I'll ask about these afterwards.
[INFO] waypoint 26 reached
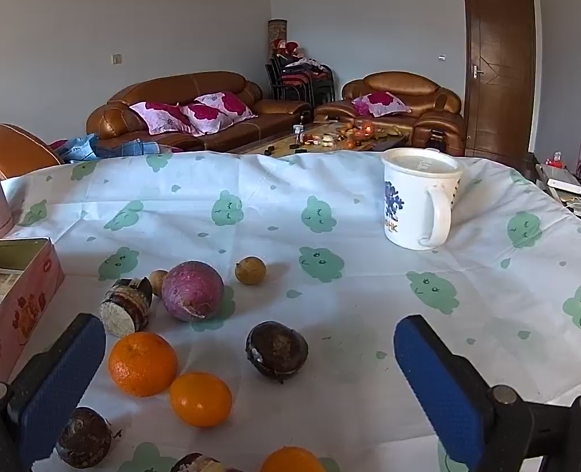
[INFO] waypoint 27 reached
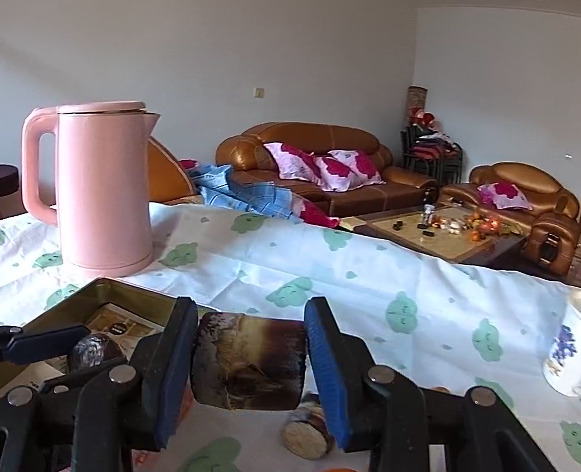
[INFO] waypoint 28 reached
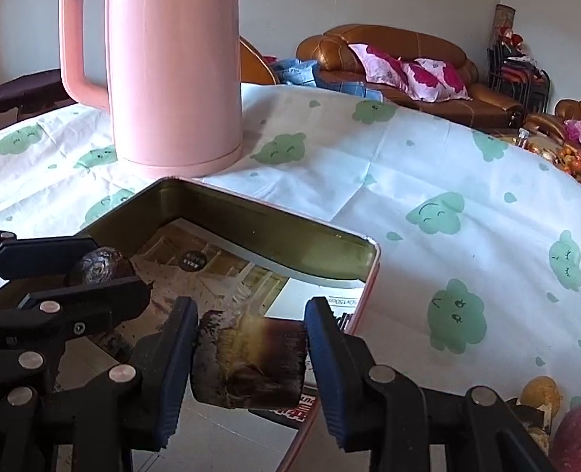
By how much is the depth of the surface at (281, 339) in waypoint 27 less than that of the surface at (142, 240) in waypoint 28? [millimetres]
113
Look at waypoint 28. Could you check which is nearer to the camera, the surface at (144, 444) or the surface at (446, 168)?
surface at (144, 444)
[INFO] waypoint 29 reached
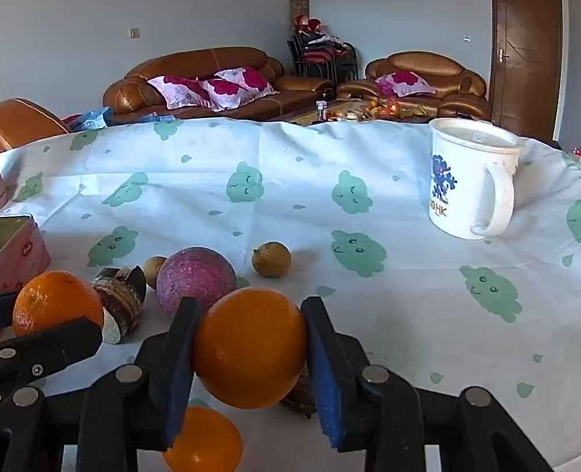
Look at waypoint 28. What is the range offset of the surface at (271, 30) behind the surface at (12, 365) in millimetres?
2214
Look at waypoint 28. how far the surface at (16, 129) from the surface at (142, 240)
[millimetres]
286
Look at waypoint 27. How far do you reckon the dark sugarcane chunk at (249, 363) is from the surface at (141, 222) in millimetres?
396
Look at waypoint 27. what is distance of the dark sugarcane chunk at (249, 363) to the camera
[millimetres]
105
